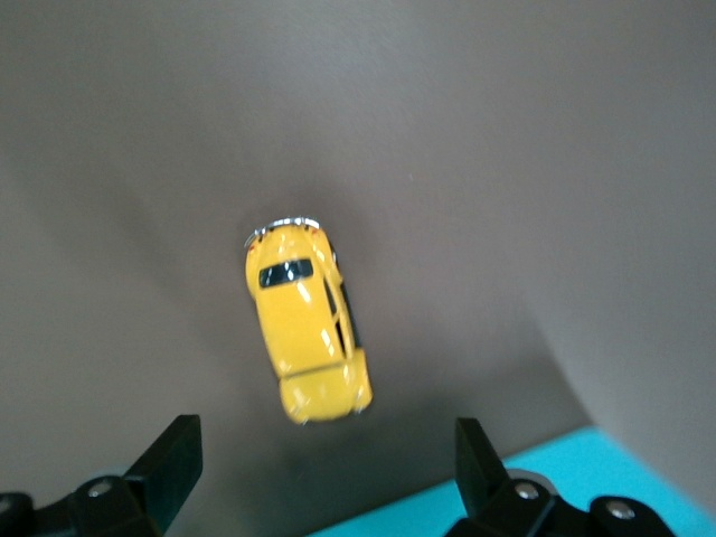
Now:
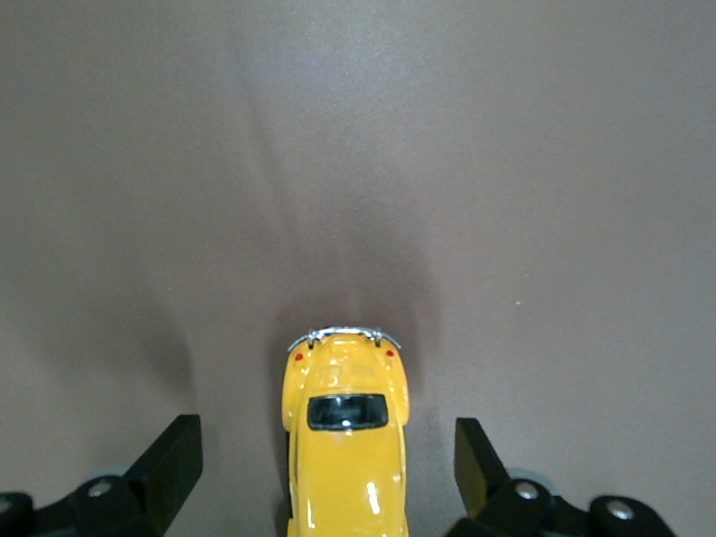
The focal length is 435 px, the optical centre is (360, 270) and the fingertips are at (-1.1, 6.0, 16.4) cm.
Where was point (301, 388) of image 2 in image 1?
[255, 267]
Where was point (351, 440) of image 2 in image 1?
[285, 291]
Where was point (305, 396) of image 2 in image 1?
[257, 270]
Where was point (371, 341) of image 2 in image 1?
[301, 227]
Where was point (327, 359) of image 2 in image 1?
[270, 244]
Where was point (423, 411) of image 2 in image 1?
[354, 276]
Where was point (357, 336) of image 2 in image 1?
[291, 225]
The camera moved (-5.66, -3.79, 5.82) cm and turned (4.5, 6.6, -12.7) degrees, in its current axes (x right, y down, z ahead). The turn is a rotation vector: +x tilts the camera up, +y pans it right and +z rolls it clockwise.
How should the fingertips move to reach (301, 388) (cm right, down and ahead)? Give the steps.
Same point in image 1: (255, 267)
Lens distortion: small
Corrected for the turn = (255, 267) rotated by (-4.5, -6.6, 12.7) degrees = (200, 272)
Disparity in y = 272 − 388 = -116 px
Pixels from centre = 272 − 270 = 2 px
Depth = (focal length × move down − pixels from centre × move ahead) / disparity = (435 × (-3.79) − 2 × 5.82) / (-116) = (-1648.65 − 11.64) / (-116) = -1660.29 / (-116) = 14.3 cm
Right of the camera = (x − centre x) × depth / focal length = (301 − 360) × 14.3 / 435 = -1.9 cm
Down from the camera = (y − centre y) × depth / focal length = (388 − 270) × 14.3 / 435 = 3.9 cm
From the fingertips = (right, down, depth) − fingertips = (-1.9, 3.9, 14.3) − (-1.1, 6.0, 16.4) = (-0.8, -2.1, -2.1) cm
Between the fingers? no
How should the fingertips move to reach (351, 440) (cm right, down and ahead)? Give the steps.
Same point in image 1: (285, 291)
Lens distortion: small
Corrected for the turn = (285, 291) rotated by (-4.5, -6.6, 12.7) degrees = (225, 303)
Disparity in y = 303 − 440 = -137 px
Pixels from centre = 303 − 270 = 33 px
Depth = (focal length × move down − pixels from centre × move ahead) / disparity = (435 × (-3.79) − 33 × 5.82) / (-137) = (-1648.65 − 192.06) / (-137) = -1840.71 / (-137) = 13.4 cm
Right of the camera = (x − centre x) × depth / focal length = (351 − 360) × 13.4 / 435 = -0.3 cm
Down from the camera = (y − centre y) × depth / focal length = (440 − 270) × 13.4 / 435 = 5.2 cm
From the fingertips = (right, down, depth) − fingertips = (-0.3, 5.2, 13.4) − (-1.1, 6.0, 16.4) = (0.8, -0.8, -3.0) cm
Between the fingers? maybe
